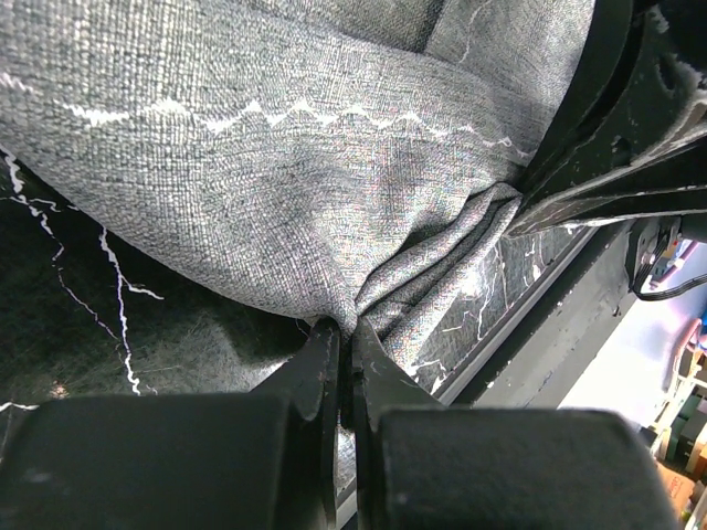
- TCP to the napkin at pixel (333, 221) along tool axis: 1.2cm
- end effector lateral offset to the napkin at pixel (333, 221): 0.5cm to the left
